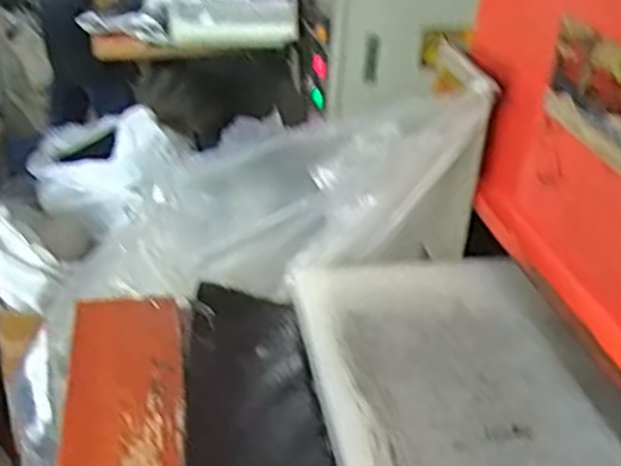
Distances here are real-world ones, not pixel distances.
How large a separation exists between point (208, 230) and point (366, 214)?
1.348 ft

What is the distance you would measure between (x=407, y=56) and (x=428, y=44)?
0.284 ft

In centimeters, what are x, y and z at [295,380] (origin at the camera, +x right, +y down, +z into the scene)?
(-1.5, 15.2, 80.0)

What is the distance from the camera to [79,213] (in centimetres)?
170.0

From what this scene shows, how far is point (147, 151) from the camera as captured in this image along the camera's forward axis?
1671 millimetres

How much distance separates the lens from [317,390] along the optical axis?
0.779m

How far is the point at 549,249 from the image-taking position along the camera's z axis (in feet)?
2.694

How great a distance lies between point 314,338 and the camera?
0.848 metres

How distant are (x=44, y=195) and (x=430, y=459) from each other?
1.250m

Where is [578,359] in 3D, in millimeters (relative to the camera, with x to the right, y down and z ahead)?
(264, 124, 765)

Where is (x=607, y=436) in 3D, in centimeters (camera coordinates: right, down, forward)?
(26.6, 18.2, 69.6)

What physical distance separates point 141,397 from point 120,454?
0.250 feet

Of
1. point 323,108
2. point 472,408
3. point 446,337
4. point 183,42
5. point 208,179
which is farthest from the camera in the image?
point 183,42

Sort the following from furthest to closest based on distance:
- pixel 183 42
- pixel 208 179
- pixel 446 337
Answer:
1. pixel 183 42
2. pixel 208 179
3. pixel 446 337

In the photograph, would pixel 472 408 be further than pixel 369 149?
No

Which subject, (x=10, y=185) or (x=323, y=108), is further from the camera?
(x=10, y=185)

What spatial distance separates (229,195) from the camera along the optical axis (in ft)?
4.025

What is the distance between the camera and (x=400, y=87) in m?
1.452

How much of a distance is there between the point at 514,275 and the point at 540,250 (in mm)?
103

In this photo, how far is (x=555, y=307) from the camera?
824 mm

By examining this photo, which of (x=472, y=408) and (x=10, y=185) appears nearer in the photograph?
(x=472, y=408)

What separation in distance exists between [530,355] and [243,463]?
1.027 ft

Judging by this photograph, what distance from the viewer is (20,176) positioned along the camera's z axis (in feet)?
5.909
